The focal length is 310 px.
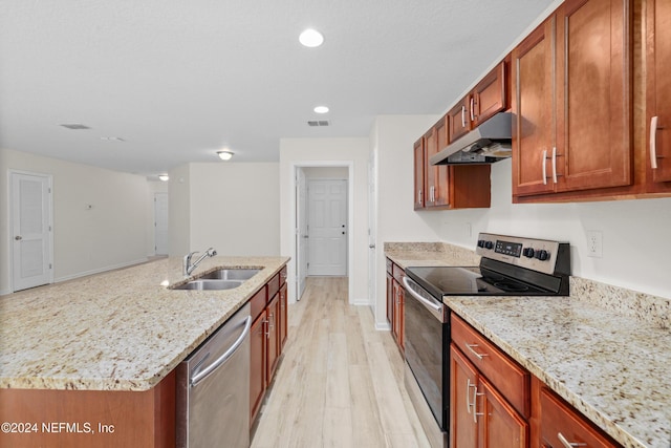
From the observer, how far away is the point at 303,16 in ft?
5.95

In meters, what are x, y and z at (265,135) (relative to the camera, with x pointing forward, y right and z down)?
(4.55, -1.01, -1.28)

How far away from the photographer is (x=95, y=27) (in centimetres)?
192

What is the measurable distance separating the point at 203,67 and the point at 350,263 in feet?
10.1

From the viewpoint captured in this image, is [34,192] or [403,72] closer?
[403,72]

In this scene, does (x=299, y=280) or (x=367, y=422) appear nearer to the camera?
(x=367, y=422)

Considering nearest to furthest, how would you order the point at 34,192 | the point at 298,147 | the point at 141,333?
the point at 141,333
the point at 298,147
the point at 34,192

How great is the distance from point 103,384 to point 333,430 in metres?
1.52

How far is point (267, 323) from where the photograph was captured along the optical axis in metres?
2.13

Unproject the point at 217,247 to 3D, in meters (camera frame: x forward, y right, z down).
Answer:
(6.91, -2.61, 0.51)

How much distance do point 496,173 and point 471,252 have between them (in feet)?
2.32

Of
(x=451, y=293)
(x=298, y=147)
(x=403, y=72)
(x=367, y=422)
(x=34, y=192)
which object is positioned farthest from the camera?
(x=34, y=192)

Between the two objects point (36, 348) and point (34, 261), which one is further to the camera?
point (34, 261)

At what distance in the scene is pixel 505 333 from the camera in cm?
106

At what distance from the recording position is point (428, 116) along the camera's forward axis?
11.6 feet

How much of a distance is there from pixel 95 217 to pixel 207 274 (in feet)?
21.7

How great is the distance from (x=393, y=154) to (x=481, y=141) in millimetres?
1879

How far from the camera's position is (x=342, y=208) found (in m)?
6.68

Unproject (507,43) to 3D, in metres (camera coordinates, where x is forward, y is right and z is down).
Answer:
(2.09, 1.16, -1.21)

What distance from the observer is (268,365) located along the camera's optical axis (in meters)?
2.17

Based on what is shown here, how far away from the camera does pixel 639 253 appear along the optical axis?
4.08ft

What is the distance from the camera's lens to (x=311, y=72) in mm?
2521

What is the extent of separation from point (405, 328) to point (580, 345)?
147 cm
